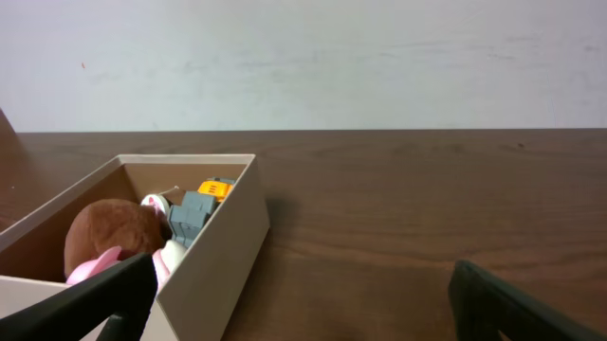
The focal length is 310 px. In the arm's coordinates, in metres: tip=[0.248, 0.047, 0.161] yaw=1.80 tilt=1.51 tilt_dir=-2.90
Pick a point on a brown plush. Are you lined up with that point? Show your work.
Brown plush: at (115, 223)
Going straight down, the gripper lands: below the picture
Gap right in the picture ≈ -0.190 m
Gap up in the picture ≈ 0.160 m
Picture right, in the arm's axes = (cos(yaw), sin(yaw)) = (cos(1.80), sin(1.80)) = (-0.227, 0.974)
Picture up, in the arm's axes = (-sin(yaw), cos(yaw)) = (-0.974, -0.227)
Move = gap right * picture right + gap up * picture up = -0.190 * (-0.227, 0.974) + 0.160 * (-0.974, -0.227) = (-0.113, -0.221) m
Target = tip + move = (0.248, 0.047) + (-0.113, -0.221) = (0.135, -0.174) m
Length of the move = sqrt((-0.113)^2 + (-0.221)^2) = 0.248 m
Lined up (within 0.02 m)? 0.248 >= 0.02, so no
